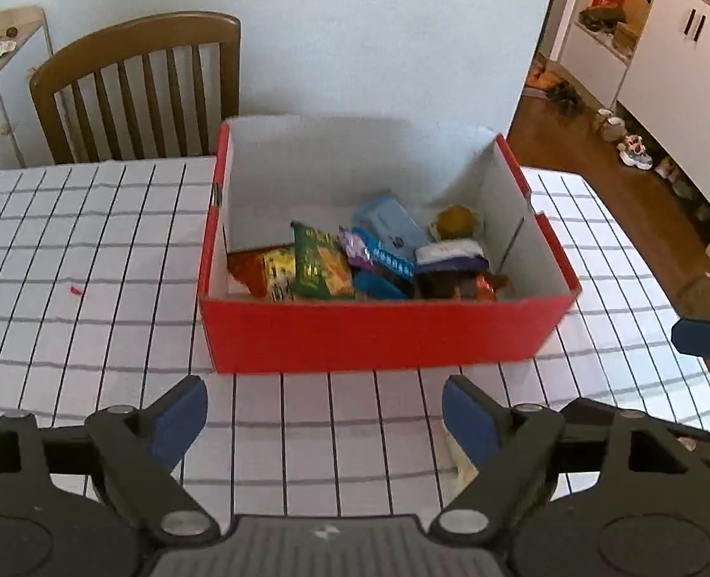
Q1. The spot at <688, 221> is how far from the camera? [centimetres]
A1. Approx. 193.2 cm.

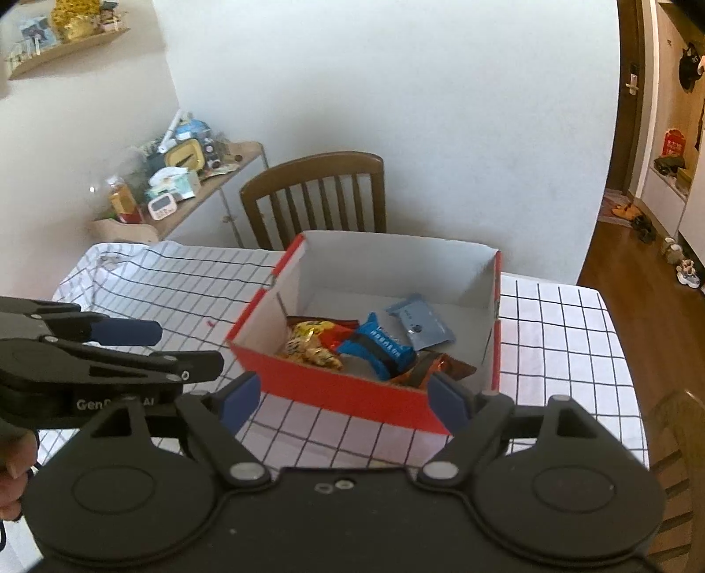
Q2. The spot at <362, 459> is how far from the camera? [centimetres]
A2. Approx. 32.5 cm.

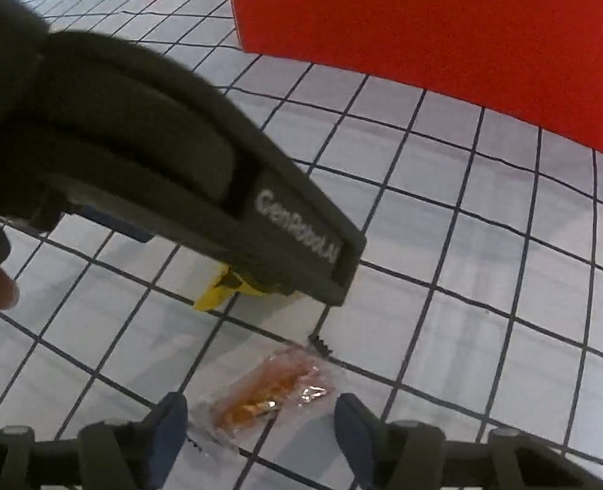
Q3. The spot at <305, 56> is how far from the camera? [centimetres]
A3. Approx. 29.0 cm.

